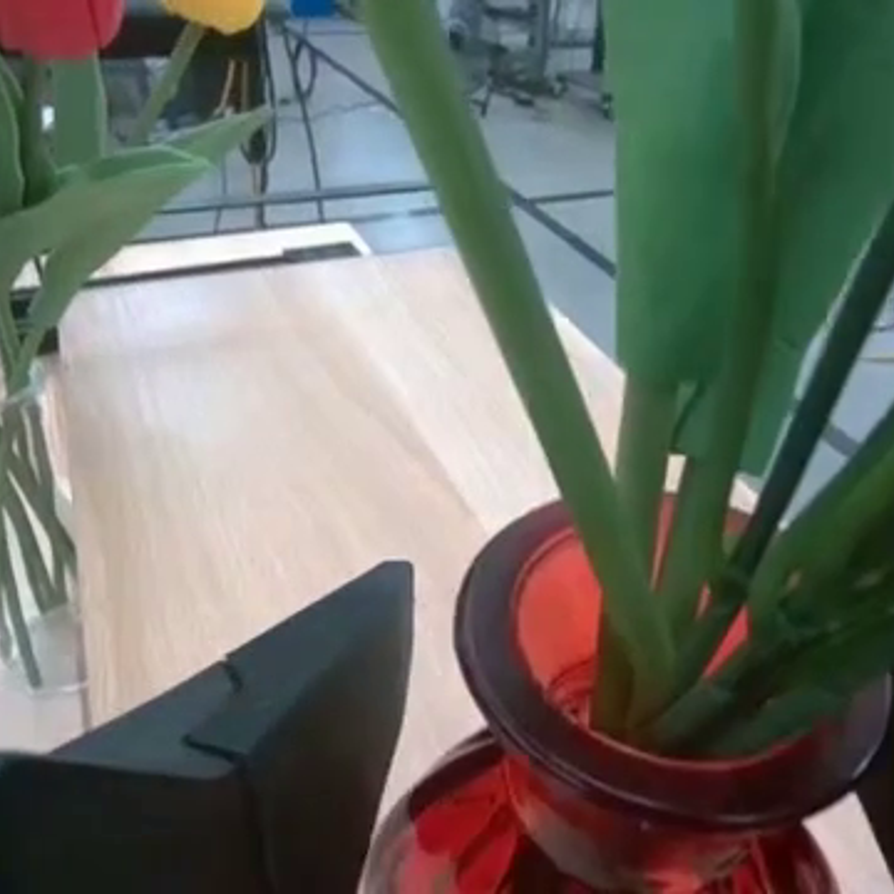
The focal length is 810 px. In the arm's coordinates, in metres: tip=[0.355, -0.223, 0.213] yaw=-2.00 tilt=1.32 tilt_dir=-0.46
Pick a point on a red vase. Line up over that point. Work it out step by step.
Red vase: pixel (547, 810)
Spot straight below the gripper: (534, 892)
Gap right in the image ≈ -0.010 m
Gap up in the image ≈ -0.034 m (measured in the arm's xy plane; from this camera angle, the point appears above the landing spot)
Image right, in the arm's axes = (cos(yaw), sin(yaw)) = (cos(-2.00), sin(-2.00)) = (-0.416, -0.909)
Image up, in the arm's axes = (-sin(yaw), cos(yaw)) = (0.909, -0.416)
Move = gap right · image right + gap up · image up = -0.010 · (-0.416, -0.909) + (-0.034) · (0.909, -0.416) = (-0.027, 0.023) m
New position = tip + move = (0.355, -0.223) + (-0.027, 0.023) = (0.328, -0.200) m
Length of the move = √((-0.027)² + 0.023²) = 0.035 m
Already lined up (within 0.02 m)? 0.035 ≥ 0.02, so no
